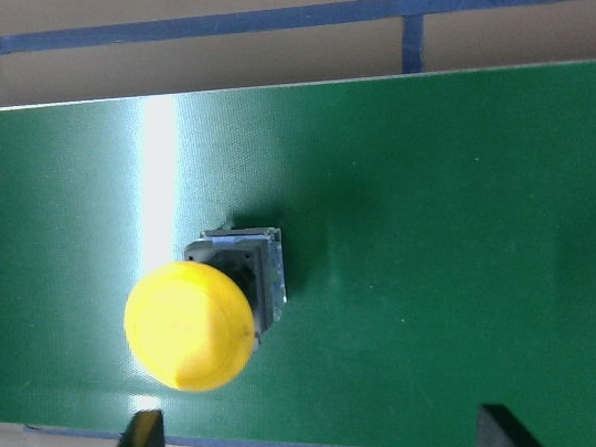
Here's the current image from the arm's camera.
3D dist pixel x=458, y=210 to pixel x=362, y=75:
3.9 inches.
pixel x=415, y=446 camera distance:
8.2 inches.
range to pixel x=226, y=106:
8.1 inches.
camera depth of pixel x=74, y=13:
11.0 inches.
